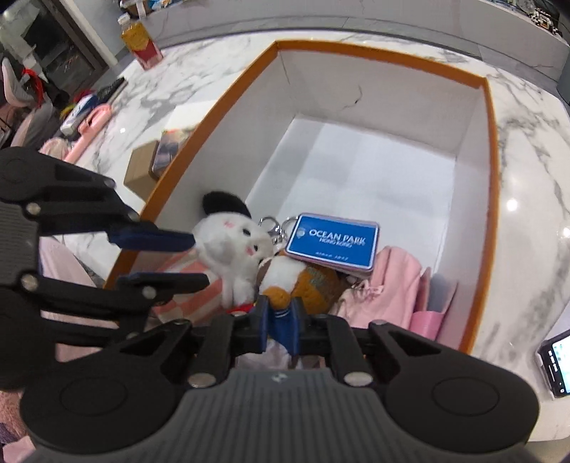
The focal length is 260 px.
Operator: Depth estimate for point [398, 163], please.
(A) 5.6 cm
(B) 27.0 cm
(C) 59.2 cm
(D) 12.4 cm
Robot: B
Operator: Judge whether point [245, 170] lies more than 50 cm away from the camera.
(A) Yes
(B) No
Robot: B
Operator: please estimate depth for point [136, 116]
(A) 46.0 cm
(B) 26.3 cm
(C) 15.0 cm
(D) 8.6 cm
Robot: A
